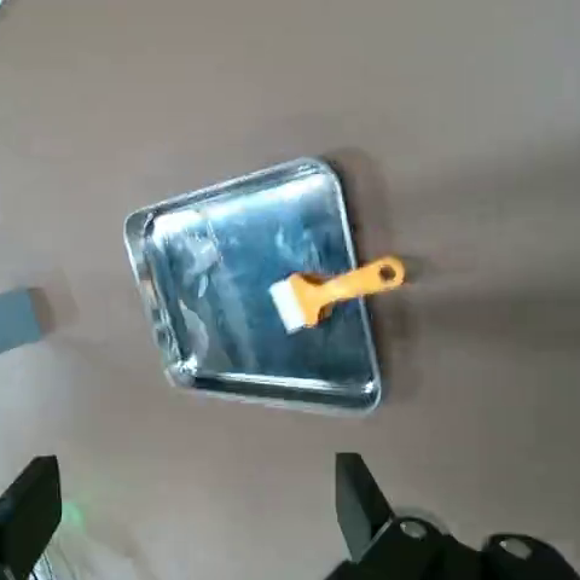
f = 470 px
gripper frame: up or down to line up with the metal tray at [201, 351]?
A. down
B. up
A

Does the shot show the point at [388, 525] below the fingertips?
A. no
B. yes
B

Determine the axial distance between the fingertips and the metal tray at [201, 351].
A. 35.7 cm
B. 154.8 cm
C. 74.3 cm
A

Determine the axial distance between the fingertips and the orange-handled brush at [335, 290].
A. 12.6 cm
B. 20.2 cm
B

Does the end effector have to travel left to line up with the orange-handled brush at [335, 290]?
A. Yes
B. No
B

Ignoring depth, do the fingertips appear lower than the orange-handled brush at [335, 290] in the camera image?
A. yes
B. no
A

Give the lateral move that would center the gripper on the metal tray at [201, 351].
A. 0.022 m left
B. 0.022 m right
A

